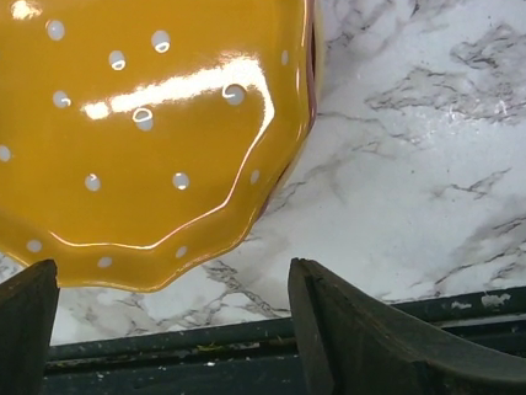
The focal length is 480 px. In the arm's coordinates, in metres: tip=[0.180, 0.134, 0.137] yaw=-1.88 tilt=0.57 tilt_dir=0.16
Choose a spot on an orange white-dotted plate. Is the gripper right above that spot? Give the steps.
Orange white-dotted plate: at (106, 85)
Going straight down, the gripper lands at: (223, 203)
Offset right in the picture ≈ -0.055 m
Offset up in the picture ≈ 0.047 m
Picture right, in the arm's axes = (cos(yaw), sin(yaw)) = (cos(-1.88), sin(-1.88)) = (-0.304, -0.953)
Picture up, in the arm's axes = (-sin(yaw), cos(yaw)) = (0.953, -0.304)
Move = offset right * picture right + offset up * picture up = -0.055 * (-0.304, -0.953) + 0.047 * (0.953, -0.304) = (0.062, 0.038) m
Goal = tip + move = (0.180, 0.134) + (0.062, 0.038) = (0.242, 0.172) m
Distance to move = sqrt(0.062^2 + 0.038^2) = 0.073 m
Lined up (within 0.02 m)? 0.073 >= 0.02, so no
